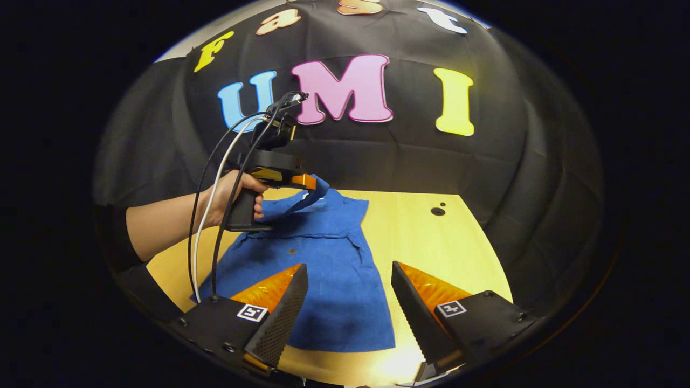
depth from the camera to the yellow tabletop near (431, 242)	40.9 centimeters
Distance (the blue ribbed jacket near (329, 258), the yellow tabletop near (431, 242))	27.1 centimeters
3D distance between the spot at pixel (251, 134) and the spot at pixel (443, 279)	88.7 centimeters
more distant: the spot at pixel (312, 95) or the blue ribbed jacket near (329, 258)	the spot at pixel (312, 95)
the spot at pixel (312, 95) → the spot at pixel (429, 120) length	42.4 centimeters
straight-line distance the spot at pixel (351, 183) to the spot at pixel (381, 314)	56.2 centimeters
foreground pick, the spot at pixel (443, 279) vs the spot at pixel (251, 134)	the spot at pixel (443, 279)
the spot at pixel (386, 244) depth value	42.2 centimeters
